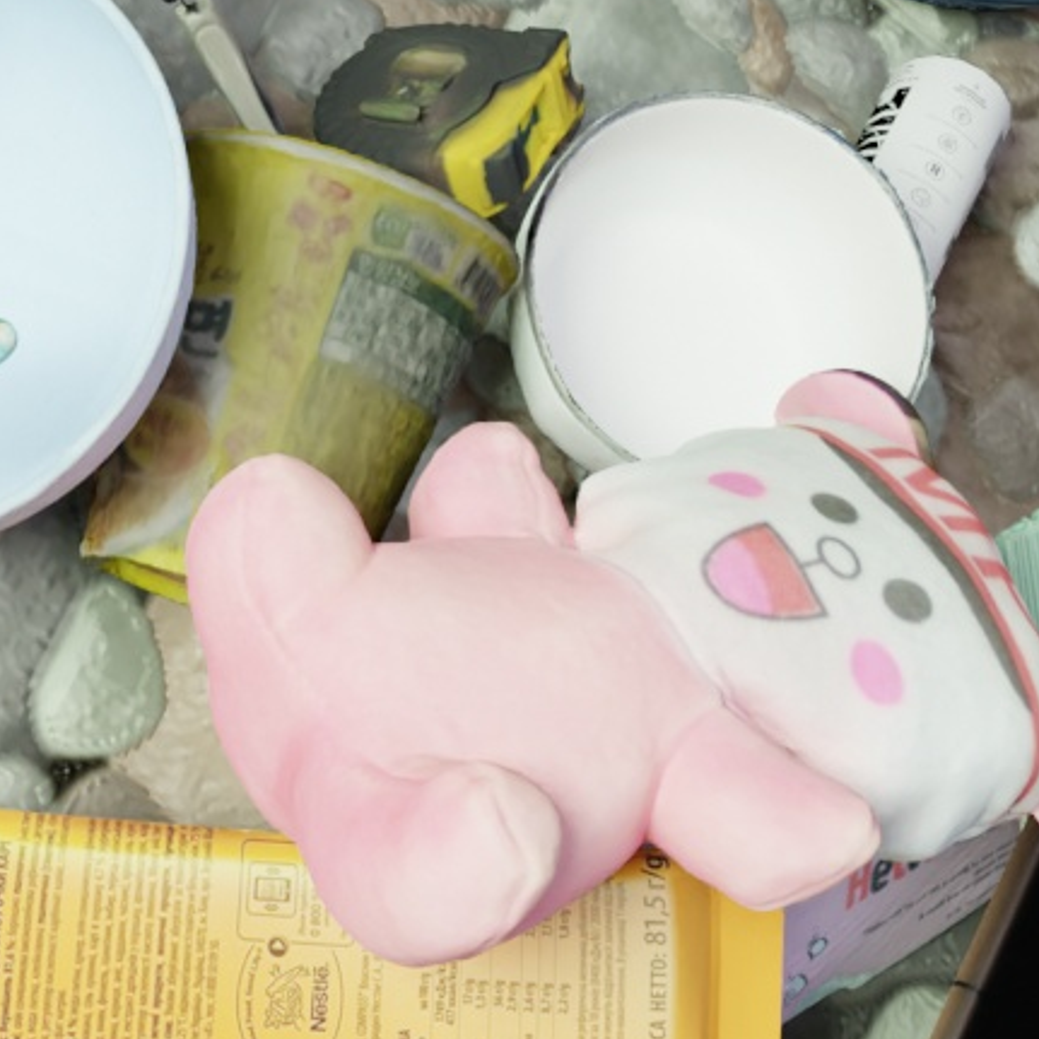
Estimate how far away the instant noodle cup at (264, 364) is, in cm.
55.9
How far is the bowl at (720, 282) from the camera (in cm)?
61.7
